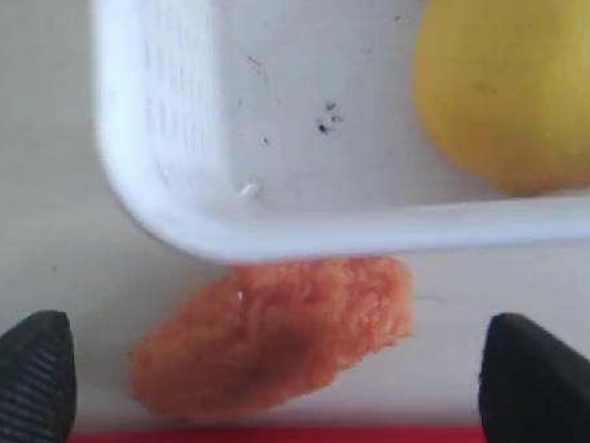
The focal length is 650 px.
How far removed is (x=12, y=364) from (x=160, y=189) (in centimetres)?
3.3

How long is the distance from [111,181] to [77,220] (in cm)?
9.6

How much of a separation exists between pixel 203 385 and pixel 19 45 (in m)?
0.11

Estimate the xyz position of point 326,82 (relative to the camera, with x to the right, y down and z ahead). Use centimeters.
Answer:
(0.9, -3.8, 17.7)

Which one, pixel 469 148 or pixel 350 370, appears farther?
pixel 350 370

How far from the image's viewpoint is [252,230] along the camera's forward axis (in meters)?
0.09

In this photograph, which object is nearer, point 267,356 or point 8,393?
point 8,393

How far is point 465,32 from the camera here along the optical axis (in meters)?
0.13

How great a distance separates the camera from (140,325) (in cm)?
17.7

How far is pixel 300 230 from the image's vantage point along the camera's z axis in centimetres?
9.0

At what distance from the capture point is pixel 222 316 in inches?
6.05

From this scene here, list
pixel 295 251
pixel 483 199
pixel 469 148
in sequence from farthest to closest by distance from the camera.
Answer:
pixel 483 199 → pixel 469 148 → pixel 295 251

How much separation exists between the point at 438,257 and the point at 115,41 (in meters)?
0.11

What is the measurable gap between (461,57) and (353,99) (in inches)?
1.82

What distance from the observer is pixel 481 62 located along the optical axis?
0.428 feet

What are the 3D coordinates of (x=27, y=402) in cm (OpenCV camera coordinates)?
(-4.0, 2.7, 9.9)

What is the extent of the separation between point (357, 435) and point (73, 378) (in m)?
0.08

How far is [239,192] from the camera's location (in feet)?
0.57

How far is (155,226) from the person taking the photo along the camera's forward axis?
0.09 meters

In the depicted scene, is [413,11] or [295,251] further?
[413,11]

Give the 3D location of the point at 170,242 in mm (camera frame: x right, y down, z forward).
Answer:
(-17, 3, 90)

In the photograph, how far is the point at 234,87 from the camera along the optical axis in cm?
17.6

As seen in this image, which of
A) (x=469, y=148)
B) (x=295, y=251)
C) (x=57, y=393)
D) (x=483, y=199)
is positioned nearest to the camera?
(x=295, y=251)
